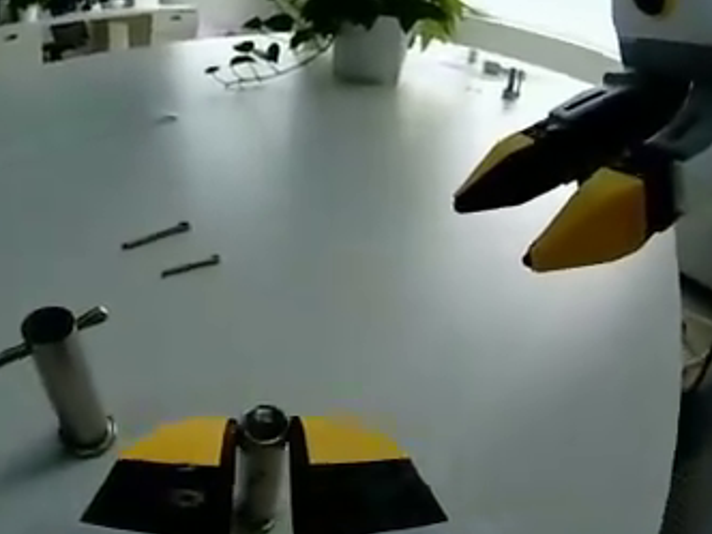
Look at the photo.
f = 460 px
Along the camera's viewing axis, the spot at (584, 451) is 19.5 centimetres out.
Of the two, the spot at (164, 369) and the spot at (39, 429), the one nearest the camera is the spot at (39, 429).
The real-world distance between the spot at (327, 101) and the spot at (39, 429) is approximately 58.8 centimetres.
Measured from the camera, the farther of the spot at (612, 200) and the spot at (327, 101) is the spot at (327, 101).
